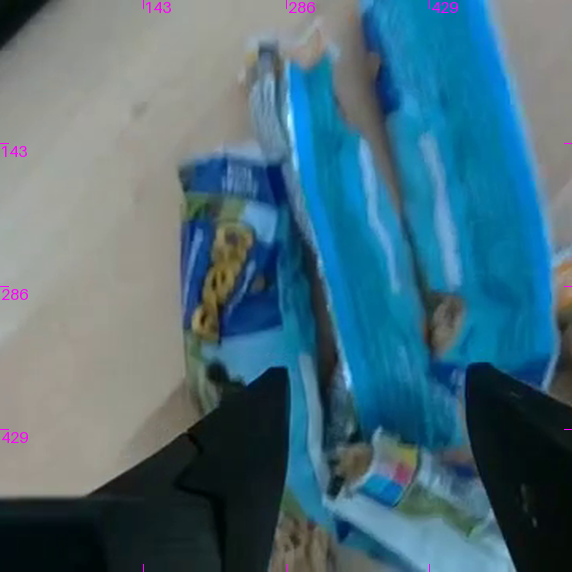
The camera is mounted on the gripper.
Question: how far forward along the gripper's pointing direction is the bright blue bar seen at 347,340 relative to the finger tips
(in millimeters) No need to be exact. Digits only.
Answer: 21

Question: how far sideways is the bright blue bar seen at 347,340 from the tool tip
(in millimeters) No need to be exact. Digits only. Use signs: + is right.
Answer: -5

